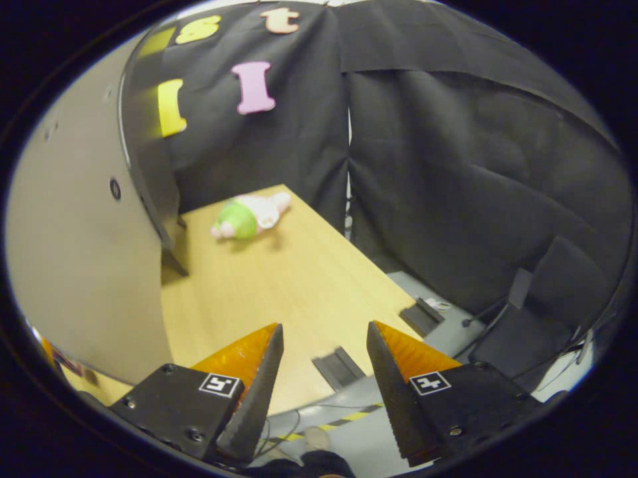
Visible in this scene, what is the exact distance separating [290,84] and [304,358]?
1.05 m

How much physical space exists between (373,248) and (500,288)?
81.5 cm

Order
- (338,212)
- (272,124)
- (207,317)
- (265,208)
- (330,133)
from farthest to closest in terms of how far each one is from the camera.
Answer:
(338,212) > (330,133) > (272,124) > (265,208) > (207,317)

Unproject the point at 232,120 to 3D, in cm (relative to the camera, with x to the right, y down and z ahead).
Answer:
(-34.5, -54.2, 68.4)

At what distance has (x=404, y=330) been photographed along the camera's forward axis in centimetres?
32.0

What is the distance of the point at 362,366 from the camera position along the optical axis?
275mm

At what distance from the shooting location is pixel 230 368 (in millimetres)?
80

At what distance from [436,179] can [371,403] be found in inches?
47.54

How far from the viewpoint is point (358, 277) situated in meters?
0.42

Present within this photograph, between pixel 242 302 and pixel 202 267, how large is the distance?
17.0 cm

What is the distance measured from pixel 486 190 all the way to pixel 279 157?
0.87m

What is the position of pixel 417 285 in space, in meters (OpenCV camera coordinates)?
(0.593, 0.314, 1.171)

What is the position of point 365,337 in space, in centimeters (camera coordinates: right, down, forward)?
(7.8, 18.7, 31.7)

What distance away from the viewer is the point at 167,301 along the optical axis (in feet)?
1.24

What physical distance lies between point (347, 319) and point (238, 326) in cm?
19.9

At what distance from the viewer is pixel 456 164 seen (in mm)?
653

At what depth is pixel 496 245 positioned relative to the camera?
26.27 inches

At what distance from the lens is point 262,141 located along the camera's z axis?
0.80 meters

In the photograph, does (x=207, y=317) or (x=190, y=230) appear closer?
(x=207, y=317)

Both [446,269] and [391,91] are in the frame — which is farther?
[446,269]

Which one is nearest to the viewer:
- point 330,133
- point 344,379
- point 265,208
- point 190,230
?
point 344,379

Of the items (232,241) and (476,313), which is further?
(476,313)

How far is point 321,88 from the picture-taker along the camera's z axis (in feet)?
2.43
